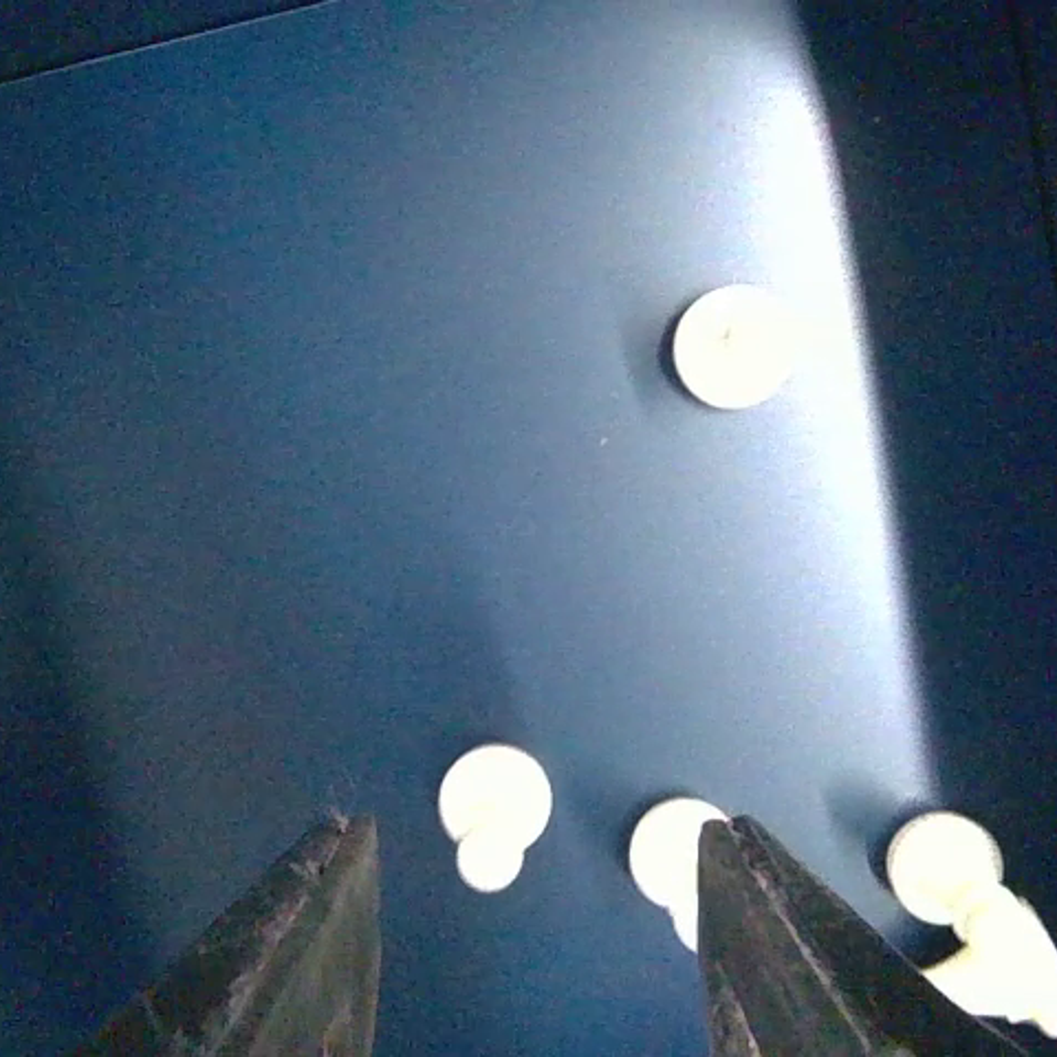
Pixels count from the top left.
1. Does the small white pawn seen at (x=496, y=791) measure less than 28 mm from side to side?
Yes.
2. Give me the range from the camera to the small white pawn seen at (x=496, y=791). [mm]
135 mm.
